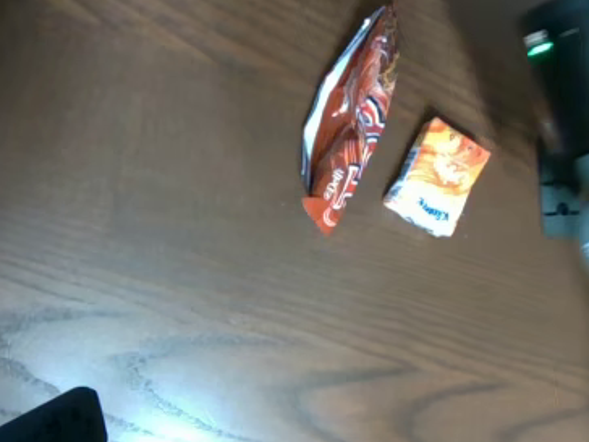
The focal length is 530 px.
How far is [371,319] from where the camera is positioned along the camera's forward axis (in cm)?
40.1

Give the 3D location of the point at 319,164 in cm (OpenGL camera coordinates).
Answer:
(1.9, 4.0, -37.3)

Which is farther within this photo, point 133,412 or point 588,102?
point 133,412

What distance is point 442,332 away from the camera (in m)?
0.412

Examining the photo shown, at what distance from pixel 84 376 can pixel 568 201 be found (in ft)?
1.081

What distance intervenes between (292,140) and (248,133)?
32 mm

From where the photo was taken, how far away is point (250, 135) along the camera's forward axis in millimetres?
384

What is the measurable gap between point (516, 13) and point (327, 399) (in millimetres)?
349

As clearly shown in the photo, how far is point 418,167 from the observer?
38.0cm

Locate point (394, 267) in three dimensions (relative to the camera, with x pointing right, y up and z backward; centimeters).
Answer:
(7.8, -3.7, -40.4)

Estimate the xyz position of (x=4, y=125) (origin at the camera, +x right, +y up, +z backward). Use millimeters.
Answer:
(-183, 60, -355)

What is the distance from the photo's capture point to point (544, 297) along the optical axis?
0.430 meters

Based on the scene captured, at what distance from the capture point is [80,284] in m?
0.363

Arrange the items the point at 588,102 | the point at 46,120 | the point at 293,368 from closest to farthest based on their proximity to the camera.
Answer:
the point at 588,102 → the point at 46,120 → the point at 293,368

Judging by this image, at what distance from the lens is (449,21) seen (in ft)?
1.354

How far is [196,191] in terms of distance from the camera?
37.7 centimetres

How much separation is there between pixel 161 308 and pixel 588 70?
0.979 feet

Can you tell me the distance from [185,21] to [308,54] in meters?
0.088

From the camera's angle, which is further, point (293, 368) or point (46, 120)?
point (293, 368)

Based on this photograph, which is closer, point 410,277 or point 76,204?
point 76,204

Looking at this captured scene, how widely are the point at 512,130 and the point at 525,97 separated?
0.031 metres

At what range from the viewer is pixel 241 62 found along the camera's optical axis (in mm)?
382

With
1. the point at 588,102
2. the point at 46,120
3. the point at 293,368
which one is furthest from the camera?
the point at 293,368
